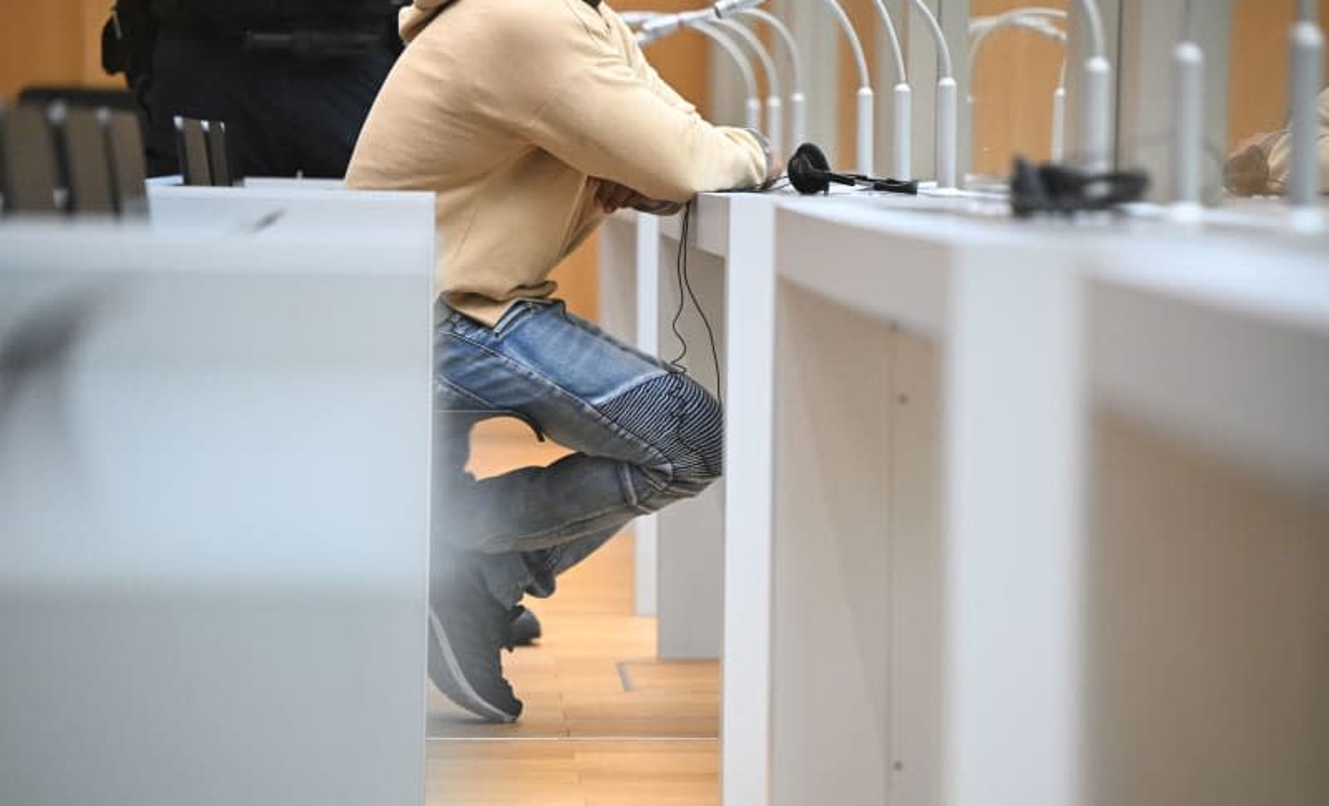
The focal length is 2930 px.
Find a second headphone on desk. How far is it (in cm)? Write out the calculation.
Position in the image: (823, 175)
Edges: (788, 167), (917, 191)
Span in the image = sqrt((917 - 788)^2 + (191 - 167)^2) = 131 px
Actual span ≈ 19.1 cm
Distance from the camera = focal length * actual span / span in the image = 2930 * 19.1 / 131 = 427.2 cm
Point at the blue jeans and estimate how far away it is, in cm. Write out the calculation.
Position in the image: (575, 409)
Edges: (436, 509), (685, 376)
Span in the image = sqrt((685 - 436)^2 + (509 - 376)^2) = 282 px
Actual span ≈ 42.0 cm
Distance from the camera = focal length * actual span / span in the image = 2930 * 42.0 / 282 = 436.4 cm
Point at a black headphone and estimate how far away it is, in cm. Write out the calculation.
Position in the image: (1070, 188)
Edges: (1010, 190), (1148, 188)
Span in the image = sqrt((1148 - 1010)^2 + (190 - 188)^2) = 138 px
Actual span ≈ 13.9 cm
Distance from the camera = focal length * actual span / span in the image = 2930 * 13.9 / 138 = 295.1 cm
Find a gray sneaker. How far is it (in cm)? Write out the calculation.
Position in the image: (470, 648)
Edges: (451, 575), (489, 720)
Span in the image = sqrt((489 - 451)^2 + (720 - 575)^2) = 150 px
Actual span ≈ 23.6 cm
Distance from the camera = focal length * actual span / span in the image = 2930 * 23.6 / 150 = 461.0 cm
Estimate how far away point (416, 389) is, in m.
3.196
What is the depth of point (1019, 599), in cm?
269.0
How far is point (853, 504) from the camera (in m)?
3.707
